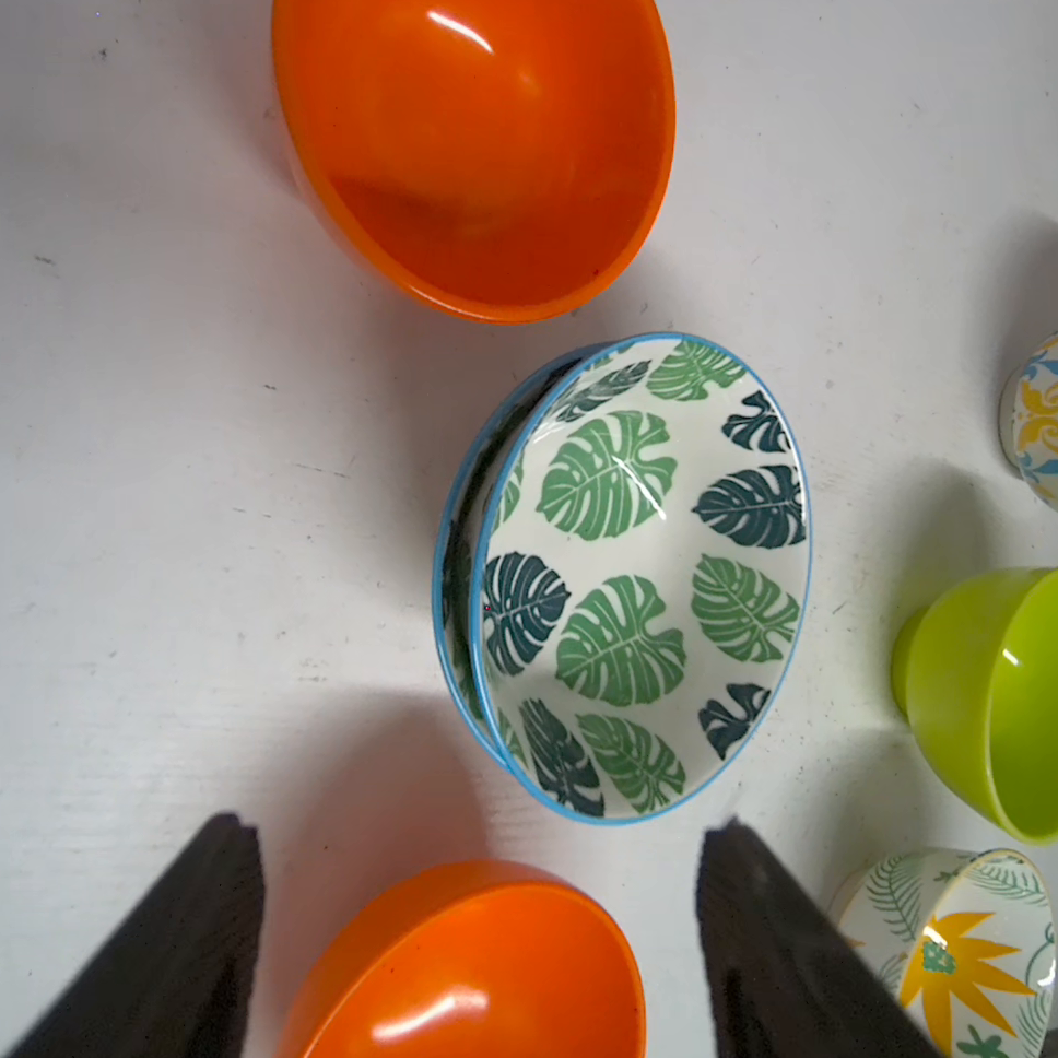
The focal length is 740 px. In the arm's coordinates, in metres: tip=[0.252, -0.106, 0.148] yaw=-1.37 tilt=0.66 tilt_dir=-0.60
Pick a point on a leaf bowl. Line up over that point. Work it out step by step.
Leaf bowl: at (644, 579)
Spot straight below the gripper: (259, 610)
Error right in the picture ≈ 0.119 m
Error up in the picture ≈ 0.001 m
Picture right, in the arm's axes = (cos(yaw), sin(yaw)) = (cos(-1.37), sin(-1.37)) = (0.199, -0.980)
Picture up, in the arm's axes = (-sin(yaw), cos(yaw)) = (0.980, 0.199)
Move = error right * picture right + error up * picture up = 0.119 * (0.199, -0.980) + 0.001 * (0.980, 0.199) = (0.025, -0.116) m
Goal = tip + move = (0.252, -0.106) + (0.025, -0.116) = (0.277, -0.222) m
Distance to move = sqrt(0.025^2 + (-0.116)^2) = 0.119 m
Already lined up (within 0.02 m)? 0.119 >= 0.02, so no
